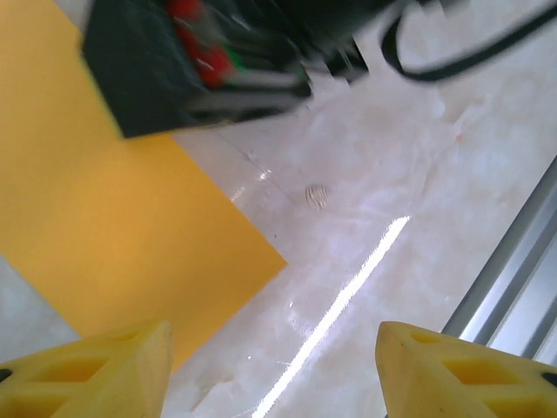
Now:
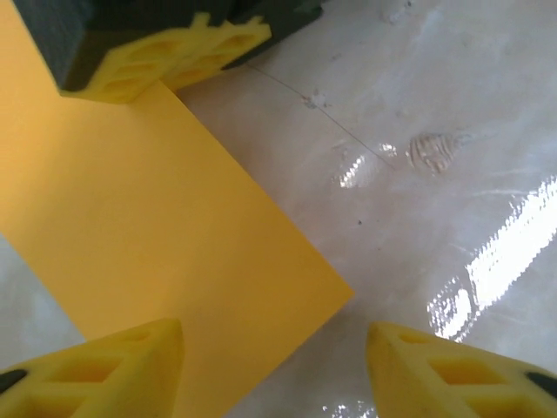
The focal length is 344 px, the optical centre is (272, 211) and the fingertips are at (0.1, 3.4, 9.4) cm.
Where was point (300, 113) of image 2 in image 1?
[240, 163]
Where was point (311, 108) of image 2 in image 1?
[247, 160]
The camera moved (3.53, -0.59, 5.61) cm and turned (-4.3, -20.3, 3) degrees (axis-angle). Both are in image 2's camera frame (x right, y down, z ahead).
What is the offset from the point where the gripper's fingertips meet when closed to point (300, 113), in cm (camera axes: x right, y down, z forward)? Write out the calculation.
Match in image 1: (240, 163)
Lens distortion: small
With the camera's turn undone = (240, 163) rotated by (4.3, 20.3, -3) degrees = (361, 133)
Parallax in x = 361 - 300 = 61 px
Pixels from centre = 361 - 272 = 89 px
Depth = (focal length * move right - pixels from centre * move ahead) / parallax = (344 * 3.53 - 89 * 5.61) / 61 = (1214.32 - 499.29) / 61 = 715.03 / 61 = 11.7 cm
Right of the camera = (x - centre x) * depth / focal length = (300 - 272) * 11.7 / 344 = 1.0 cm
Down from the camera = (y - centre y) * depth / focal length = (113 - 211) * 11.7 / 344 = -3.3 cm
Offset = (right, down, depth) - fingertips = (1.0, -3.3, 11.7) - (0.1, 3.4, 9.4) = (0.9, -6.7, 2.3) cm
Is that point where the fingertips would close? no
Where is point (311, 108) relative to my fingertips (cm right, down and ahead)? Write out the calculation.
Match in image 1: (247, 160)
Lens distortion: small
With the camera's turn undone = (247, 160) rotated by (4.3, 20.3, -3) degrees = (369, 129)
Parallax in x = 369 - 311 = 58 px
Pixels from centre = 369 - 272 = 97 px
Depth = (focal length * move right - pixels from centre * move ahead) / parallax = (344 * 3.53 - 97 * 5.61) / 58 = (1214.32 - 544.17) / 58 = 670.15 / 58 = 11.6 cm
Right of the camera = (x - centre x) * depth / focal length = (311 - 272) * 11.6 / 344 = 1.3 cm
Down from the camera = (y - centre y) * depth / focal length = (108 - 211) * 11.6 / 344 = -3.5 cm
Offset = (right, down, depth) - fingertips = (1.3, -3.5, 11.6) - (0.1, 3.4, 9.4) = (1.2, -6.9, 2.2) cm
Is that point where the fingertips would close? no
